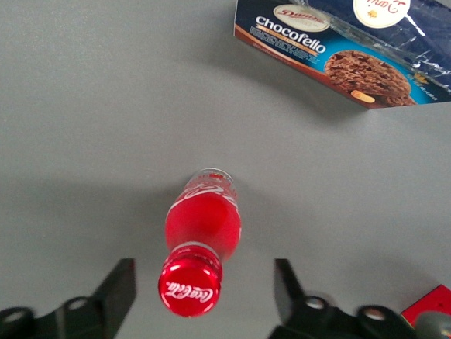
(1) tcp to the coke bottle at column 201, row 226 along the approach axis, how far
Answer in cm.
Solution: 1.1 cm
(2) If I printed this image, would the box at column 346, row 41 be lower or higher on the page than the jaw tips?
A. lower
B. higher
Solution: B
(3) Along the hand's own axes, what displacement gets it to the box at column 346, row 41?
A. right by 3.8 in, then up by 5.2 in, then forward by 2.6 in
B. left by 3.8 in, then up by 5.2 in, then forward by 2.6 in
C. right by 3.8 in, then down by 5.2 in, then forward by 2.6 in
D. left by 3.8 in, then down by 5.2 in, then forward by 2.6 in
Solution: A
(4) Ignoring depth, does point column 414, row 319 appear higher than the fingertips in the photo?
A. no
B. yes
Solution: A
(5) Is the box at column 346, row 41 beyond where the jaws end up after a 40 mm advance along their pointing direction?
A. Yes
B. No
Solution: A
